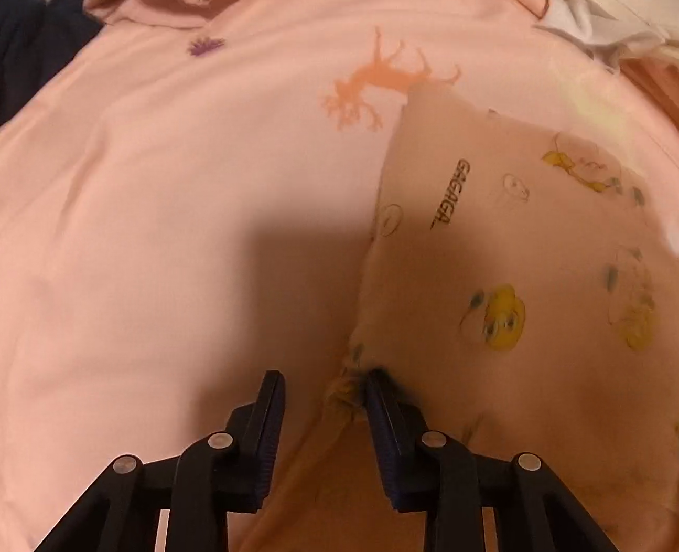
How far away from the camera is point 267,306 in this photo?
121mm

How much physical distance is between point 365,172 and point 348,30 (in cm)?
11.6

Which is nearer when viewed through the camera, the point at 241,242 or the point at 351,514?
the point at 351,514

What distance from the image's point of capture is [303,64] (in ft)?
0.492

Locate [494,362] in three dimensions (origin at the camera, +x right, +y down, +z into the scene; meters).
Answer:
(0.060, 0.032, 0.110)

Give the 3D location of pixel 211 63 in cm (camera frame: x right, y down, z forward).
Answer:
(-7.6, -13.2, 15.3)

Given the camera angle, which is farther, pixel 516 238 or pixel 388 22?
pixel 388 22

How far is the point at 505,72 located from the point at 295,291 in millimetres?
190

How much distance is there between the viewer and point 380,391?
3.76 inches

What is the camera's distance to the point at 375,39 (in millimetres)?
158

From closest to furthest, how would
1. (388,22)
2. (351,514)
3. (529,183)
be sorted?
(351,514), (529,183), (388,22)

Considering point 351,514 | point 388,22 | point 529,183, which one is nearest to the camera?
point 351,514

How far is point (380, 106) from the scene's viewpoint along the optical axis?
0.469 ft

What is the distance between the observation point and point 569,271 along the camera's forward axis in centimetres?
11.1

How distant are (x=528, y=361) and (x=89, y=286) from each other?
20.0cm

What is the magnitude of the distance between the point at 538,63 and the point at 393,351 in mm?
232

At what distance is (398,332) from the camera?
0.114 meters

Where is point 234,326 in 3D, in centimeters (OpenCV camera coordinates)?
(-4.1, 1.9, 11.9)

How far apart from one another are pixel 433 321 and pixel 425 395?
0.091 feet

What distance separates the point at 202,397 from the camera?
11.2 centimetres

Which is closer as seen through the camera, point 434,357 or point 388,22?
point 434,357

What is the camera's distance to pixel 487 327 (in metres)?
0.113

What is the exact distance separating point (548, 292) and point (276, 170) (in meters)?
0.128
